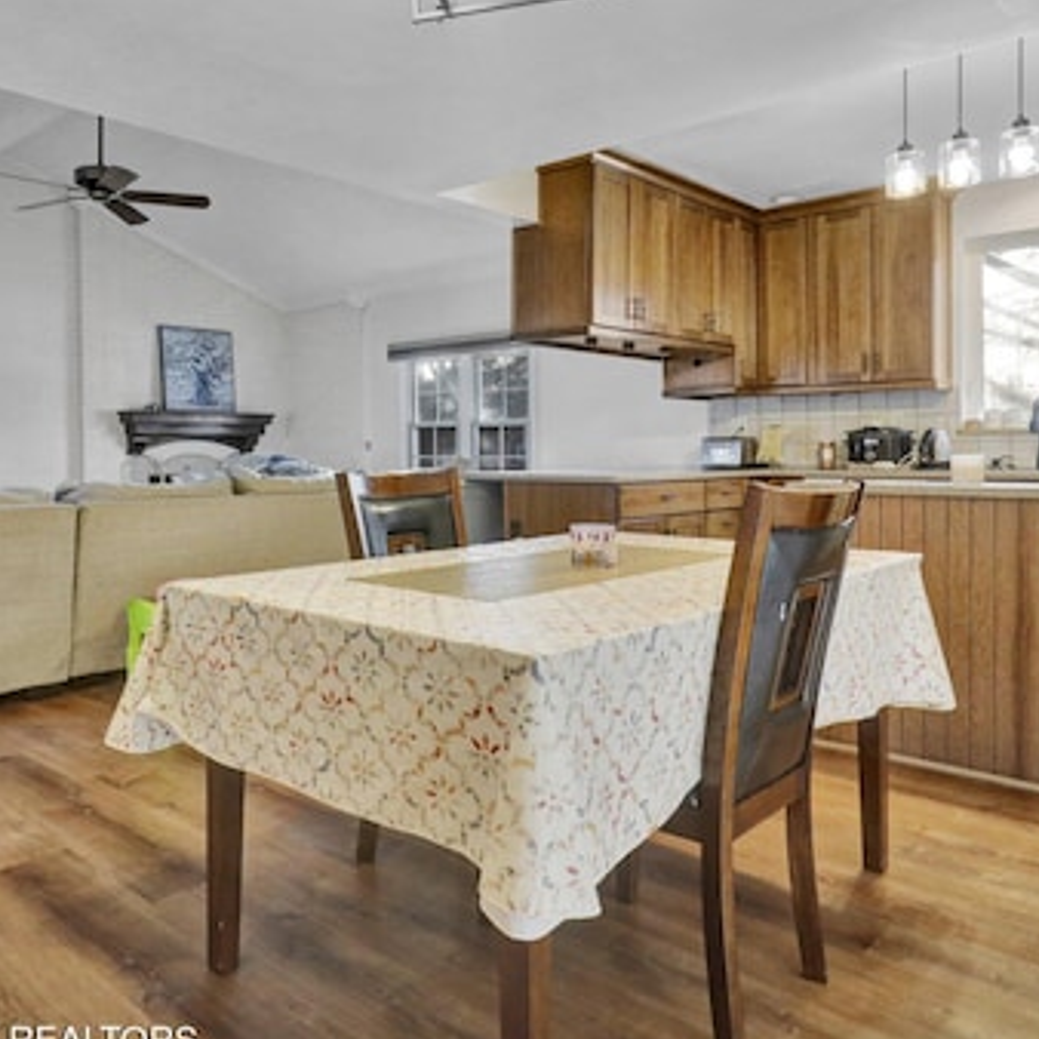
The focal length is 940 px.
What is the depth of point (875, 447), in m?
5.20
